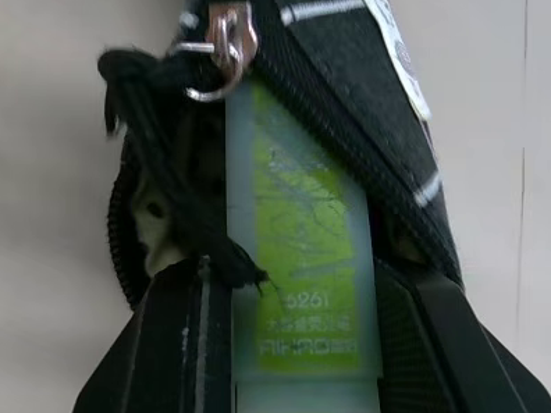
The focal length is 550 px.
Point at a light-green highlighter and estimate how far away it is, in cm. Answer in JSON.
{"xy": [301, 270], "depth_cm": 8.5}
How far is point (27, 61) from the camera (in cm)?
15.6
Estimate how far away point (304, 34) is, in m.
0.091
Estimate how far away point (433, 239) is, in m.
0.087
